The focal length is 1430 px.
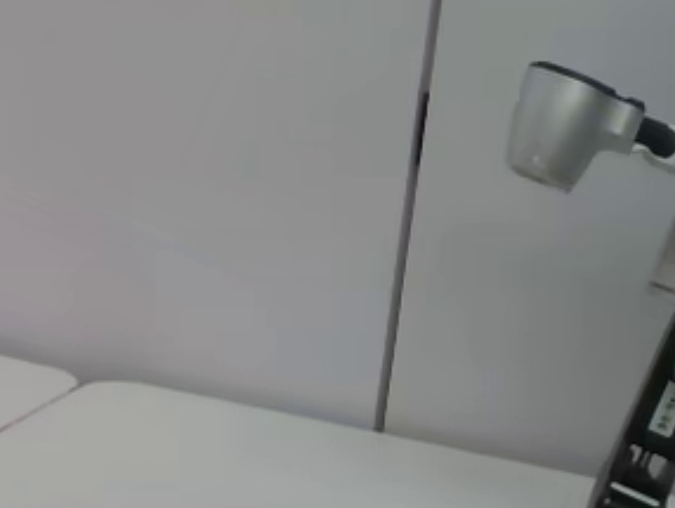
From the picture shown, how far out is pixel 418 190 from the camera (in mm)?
820

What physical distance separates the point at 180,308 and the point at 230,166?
0.094 metres

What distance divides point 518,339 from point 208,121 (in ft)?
0.722

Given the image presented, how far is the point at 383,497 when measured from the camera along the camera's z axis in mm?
749

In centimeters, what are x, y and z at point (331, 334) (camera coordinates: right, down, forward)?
(-0.4, 4.8, 85.1)

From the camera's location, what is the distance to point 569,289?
808 millimetres

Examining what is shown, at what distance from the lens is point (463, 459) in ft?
2.692

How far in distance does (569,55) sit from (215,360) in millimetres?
280

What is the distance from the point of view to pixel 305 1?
81.6 centimetres

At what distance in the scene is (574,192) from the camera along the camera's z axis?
0.796m

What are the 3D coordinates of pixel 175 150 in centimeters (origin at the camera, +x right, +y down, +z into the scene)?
(-9.5, -6.1, 85.4)

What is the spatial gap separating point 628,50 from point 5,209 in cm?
38.7

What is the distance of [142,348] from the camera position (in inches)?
34.89

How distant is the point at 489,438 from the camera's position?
2.746ft
